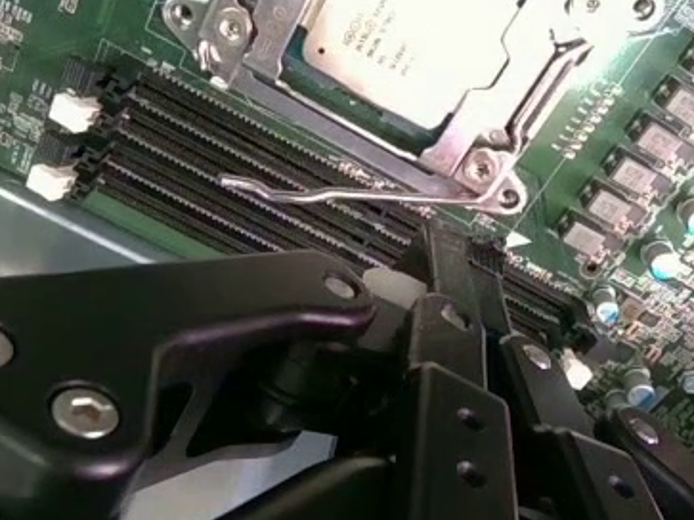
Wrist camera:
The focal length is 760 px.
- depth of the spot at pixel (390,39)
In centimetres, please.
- around 17.9 cm
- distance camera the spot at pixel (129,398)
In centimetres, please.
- around 7.5 cm
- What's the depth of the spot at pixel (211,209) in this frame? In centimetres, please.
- around 21.1 cm
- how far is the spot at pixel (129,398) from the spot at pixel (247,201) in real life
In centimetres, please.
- around 13.7 cm
